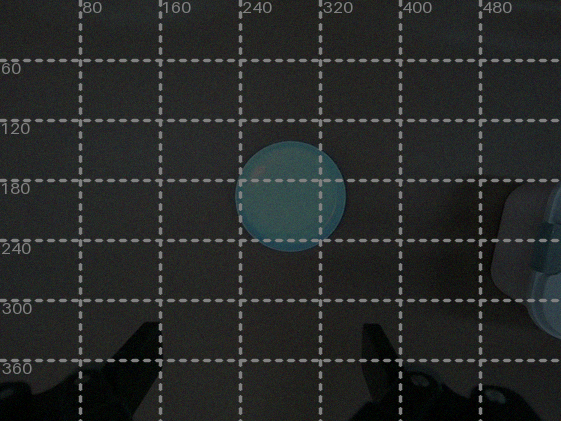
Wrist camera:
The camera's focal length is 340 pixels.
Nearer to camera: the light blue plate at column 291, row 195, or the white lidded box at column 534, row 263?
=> The white lidded box.
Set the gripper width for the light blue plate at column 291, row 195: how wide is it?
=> Around 187 millimeters.
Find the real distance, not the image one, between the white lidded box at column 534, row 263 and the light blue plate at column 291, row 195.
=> Around 361 millimeters.
